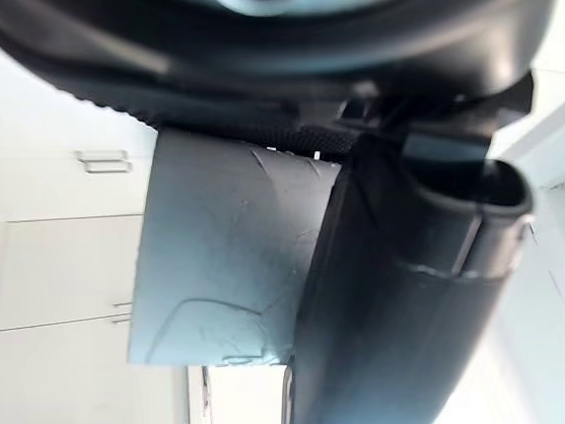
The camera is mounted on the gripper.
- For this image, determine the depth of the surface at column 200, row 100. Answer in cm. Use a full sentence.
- The distance from the camera to the surface at column 200, row 100 is 5.5cm.
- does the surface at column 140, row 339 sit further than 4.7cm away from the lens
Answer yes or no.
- yes
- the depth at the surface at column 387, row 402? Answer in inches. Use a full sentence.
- The camera sees the surface at column 387, row 402 at a depth of 2.3in.
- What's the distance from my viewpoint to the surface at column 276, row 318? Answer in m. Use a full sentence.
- The range from the camera to the surface at column 276, row 318 is 0.077m.
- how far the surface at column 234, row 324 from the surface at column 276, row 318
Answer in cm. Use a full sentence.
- The direct distance between the surface at column 234, row 324 and the surface at column 276, row 318 works out to 1.0cm.
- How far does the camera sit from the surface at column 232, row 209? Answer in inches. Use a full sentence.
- The surface at column 232, row 209 sits 3.0in from the camera.
